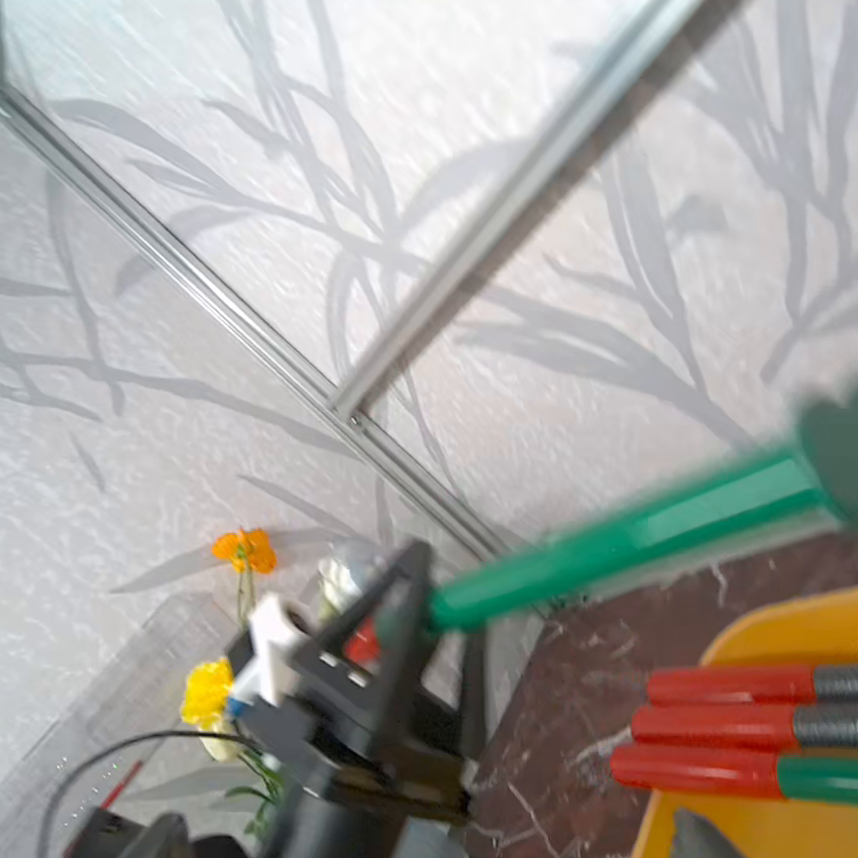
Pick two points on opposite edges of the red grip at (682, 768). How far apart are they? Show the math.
True size: about 10.3 cm
Endpoints: (610, 763), (775, 775)
Size in the image = sqrt((775 - 610)^2 + (775 - 763)^2) = 165 px
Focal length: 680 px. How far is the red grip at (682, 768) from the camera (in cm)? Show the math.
Depth = focal length * true size / size in the image = 680 * 10.3 / 165 = 42.4 cm
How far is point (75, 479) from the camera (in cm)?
75.6
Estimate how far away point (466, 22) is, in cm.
51.4
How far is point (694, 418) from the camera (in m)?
0.643
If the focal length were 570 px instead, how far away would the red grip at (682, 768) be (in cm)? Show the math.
Depth = focal length * true size / size in the image = 570 * 10.3 / 165 = 35.6 cm
